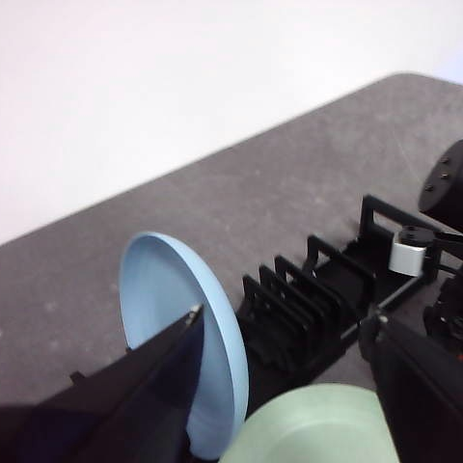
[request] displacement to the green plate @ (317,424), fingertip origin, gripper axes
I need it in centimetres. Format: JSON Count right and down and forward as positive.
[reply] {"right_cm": 3.0, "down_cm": 25.4, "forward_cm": 23.0}
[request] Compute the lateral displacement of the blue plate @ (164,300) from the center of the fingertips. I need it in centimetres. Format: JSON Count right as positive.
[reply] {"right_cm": -12.3}
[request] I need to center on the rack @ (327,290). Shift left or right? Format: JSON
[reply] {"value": "right"}
